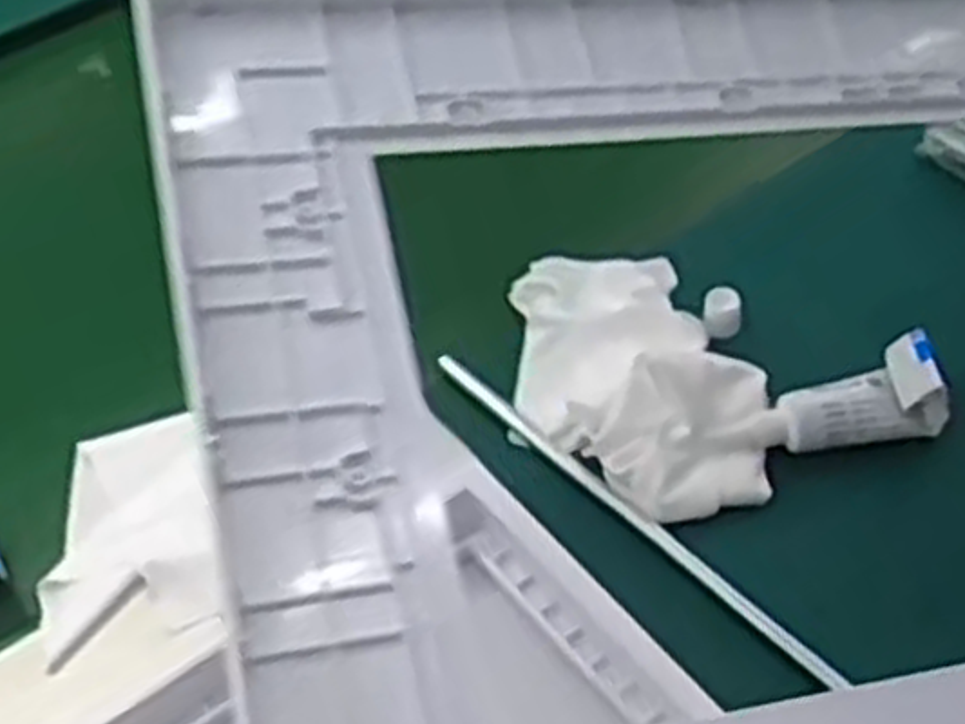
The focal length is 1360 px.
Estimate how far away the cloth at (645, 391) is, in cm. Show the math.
Edges: (540, 259), (753, 506)
Real span ≈ 14.0 cm
Apparent span = √((753 − 540)² + (506 − 259)²) = 326 px
Distance = focal length × real span / apparent span = 1360 × 14.0 / 326 = 58.4 cm
